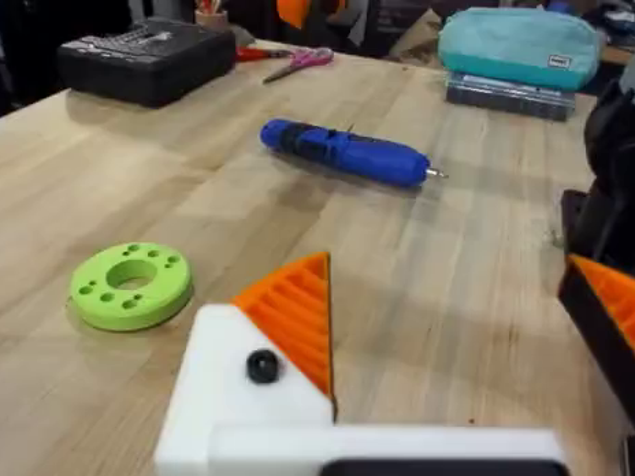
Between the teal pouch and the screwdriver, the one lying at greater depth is the teal pouch.
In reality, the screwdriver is 0.048 m wide.
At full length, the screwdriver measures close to 0.225 m.
